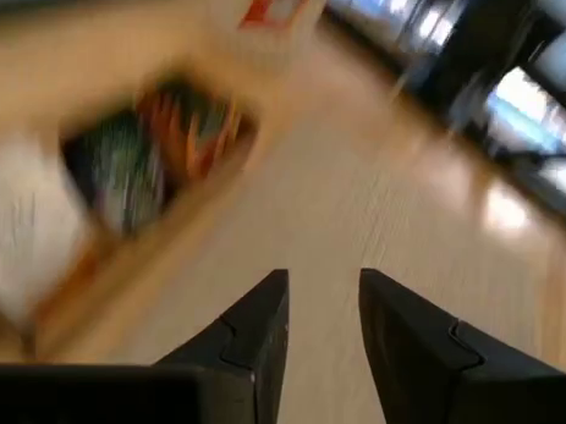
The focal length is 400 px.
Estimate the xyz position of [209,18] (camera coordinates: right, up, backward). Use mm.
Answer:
(-90, 236, -483)

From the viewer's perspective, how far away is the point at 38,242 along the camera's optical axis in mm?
216

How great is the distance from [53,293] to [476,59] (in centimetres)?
56.1

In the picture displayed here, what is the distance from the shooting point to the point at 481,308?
0.426 metres

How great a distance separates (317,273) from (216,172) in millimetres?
126

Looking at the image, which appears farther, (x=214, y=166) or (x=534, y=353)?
(x=534, y=353)

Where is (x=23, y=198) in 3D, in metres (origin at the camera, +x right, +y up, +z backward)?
(-0.139, 0.007, -0.209)

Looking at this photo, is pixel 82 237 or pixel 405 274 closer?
pixel 82 237

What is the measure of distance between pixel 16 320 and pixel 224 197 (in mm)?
190

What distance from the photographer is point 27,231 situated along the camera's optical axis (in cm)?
21.0

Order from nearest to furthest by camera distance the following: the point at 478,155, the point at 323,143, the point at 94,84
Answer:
the point at 94,84 < the point at 323,143 < the point at 478,155

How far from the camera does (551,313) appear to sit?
47.6 centimetres

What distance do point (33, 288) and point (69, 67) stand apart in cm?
23.8

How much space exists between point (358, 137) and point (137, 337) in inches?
14.10

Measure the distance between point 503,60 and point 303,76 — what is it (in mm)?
260

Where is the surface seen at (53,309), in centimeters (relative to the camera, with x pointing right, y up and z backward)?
(-13.4, -5.7, -22.5)

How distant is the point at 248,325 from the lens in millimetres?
71

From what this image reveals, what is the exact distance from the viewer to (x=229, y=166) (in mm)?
359

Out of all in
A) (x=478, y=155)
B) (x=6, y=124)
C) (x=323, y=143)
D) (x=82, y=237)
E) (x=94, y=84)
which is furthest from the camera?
(x=478, y=155)

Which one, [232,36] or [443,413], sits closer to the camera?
[443,413]

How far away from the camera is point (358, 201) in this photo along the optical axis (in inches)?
17.20

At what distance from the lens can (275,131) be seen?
44.1 centimetres

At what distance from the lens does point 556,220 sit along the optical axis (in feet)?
2.002
